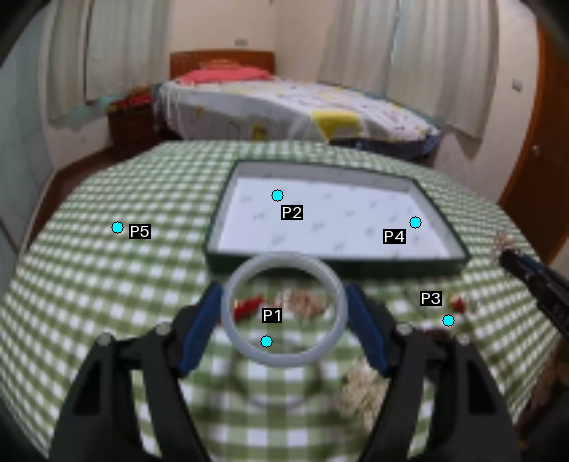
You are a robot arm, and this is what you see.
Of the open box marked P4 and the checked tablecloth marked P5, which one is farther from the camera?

The open box sits farther back.

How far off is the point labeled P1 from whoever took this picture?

Maybe 0.165 m.

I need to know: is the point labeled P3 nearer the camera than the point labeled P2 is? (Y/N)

Y.

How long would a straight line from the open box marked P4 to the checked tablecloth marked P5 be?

0.450 m

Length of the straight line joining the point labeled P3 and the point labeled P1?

Straight line: 0.201 m.

